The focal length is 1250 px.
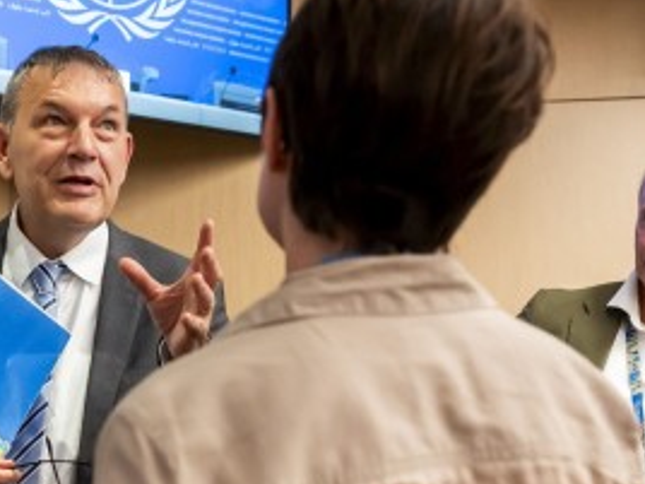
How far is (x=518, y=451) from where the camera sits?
1026 millimetres

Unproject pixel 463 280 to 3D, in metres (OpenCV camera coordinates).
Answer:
(0.11, 0.03, 1.06)

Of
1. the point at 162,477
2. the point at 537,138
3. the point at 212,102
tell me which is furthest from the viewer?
the point at 537,138

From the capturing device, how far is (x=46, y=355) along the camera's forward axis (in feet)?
5.68

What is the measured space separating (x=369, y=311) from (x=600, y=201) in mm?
4517

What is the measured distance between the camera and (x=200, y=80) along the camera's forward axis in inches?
151

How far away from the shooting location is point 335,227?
1.06 m

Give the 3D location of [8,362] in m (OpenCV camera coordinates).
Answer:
(-0.44, 0.17, 1.72)

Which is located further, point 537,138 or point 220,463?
point 537,138

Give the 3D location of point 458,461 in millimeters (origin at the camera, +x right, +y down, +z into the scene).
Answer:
(105, 172, 1004)

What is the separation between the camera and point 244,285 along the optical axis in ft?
14.7

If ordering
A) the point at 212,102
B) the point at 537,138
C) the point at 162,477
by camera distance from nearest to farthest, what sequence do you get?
the point at 162,477
the point at 212,102
the point at 537,138

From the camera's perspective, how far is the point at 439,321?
1036 mm

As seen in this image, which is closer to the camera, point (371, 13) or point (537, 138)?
point (371, 13)

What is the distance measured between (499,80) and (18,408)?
38.5 inches

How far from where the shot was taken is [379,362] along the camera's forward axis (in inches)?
39.3

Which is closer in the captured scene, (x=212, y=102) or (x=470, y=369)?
(x=470, y=369)

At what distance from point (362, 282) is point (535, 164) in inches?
179

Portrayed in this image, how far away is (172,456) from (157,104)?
2.86 m

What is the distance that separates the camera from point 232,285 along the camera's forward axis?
448 cm

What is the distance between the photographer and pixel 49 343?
1726mm

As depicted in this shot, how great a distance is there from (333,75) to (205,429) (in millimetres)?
299

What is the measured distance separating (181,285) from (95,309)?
0.37 m
